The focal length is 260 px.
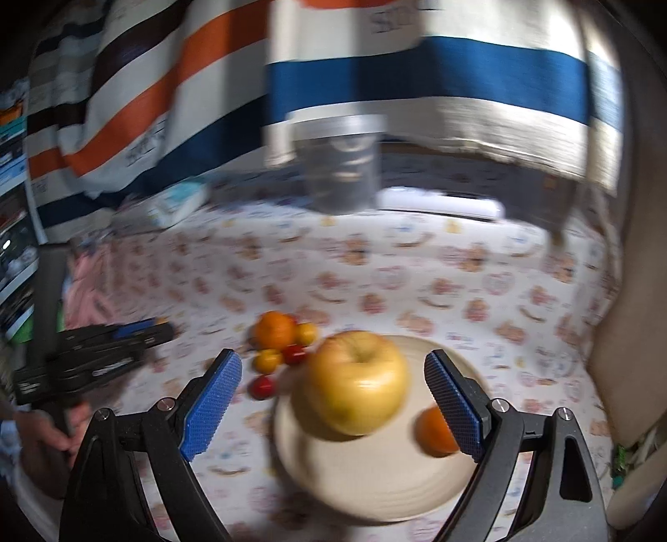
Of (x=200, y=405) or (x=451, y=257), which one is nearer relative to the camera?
(x=200, y=405)

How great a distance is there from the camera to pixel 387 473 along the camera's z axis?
0.164m

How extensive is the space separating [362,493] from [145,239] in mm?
468

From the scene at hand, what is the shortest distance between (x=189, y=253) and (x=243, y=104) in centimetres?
22.6

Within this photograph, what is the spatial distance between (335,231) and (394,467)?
9.39 inches

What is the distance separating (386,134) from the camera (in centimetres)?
27.5

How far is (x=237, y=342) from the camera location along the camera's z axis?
321 mm

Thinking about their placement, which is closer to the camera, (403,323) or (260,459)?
(260,459)

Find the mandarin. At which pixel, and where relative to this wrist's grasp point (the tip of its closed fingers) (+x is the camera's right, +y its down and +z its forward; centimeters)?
(436, 430), offset (8.0, 8.2, 3.7)

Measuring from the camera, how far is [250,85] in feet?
0.755

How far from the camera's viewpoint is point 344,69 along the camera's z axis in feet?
0.776

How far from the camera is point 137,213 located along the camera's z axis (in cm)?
31.4

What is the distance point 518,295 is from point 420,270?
13.1cm

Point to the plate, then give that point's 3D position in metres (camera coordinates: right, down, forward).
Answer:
[375, 475], at (0.034, 0.160, 0.164)

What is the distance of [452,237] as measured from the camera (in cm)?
24.0

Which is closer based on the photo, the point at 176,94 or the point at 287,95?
the point at 287,95

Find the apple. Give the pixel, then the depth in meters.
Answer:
(354, 382), 0.172 meters

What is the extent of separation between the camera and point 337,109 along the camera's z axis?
0.888 feet

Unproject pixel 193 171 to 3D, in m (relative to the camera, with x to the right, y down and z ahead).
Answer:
(-0.208, -0.163, 0.313)

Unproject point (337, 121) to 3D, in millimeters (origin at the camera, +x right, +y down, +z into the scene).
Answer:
(3, -150, 206)
